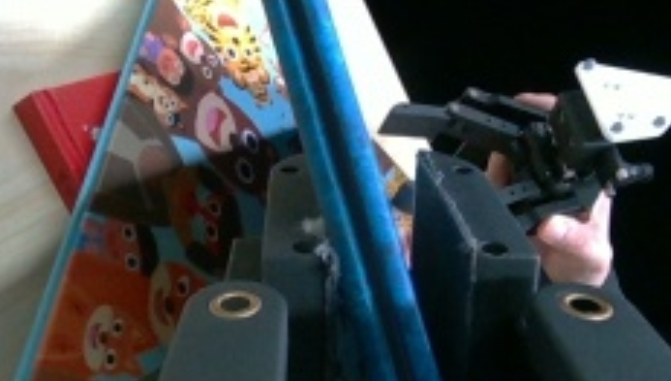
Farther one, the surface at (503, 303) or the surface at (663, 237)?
the surface at (663, 237)
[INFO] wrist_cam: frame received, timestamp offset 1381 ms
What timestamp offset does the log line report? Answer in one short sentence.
The timestamp offset is 1381 ms.
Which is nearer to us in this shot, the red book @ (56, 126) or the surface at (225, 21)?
the red book @ (56, 126)
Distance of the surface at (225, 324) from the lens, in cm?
7 cm
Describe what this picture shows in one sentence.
A dark gripper has its jaws around the blue spine of a book covered in cartoon animals, with a red book beside it on a pale wooden surface and a hand holding a black mechanical device on the right.
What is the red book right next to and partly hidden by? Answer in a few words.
A book with cartoon animals
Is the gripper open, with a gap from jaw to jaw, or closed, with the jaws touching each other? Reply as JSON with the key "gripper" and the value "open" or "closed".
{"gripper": "open"}
